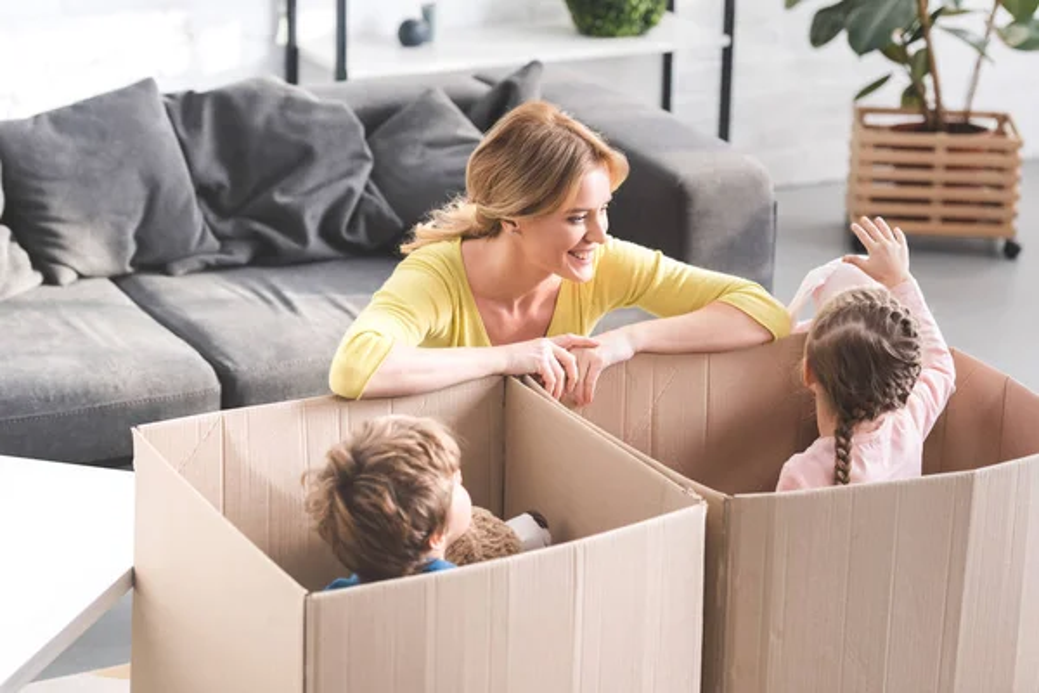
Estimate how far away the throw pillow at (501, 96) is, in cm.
378.9
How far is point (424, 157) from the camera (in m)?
3.65
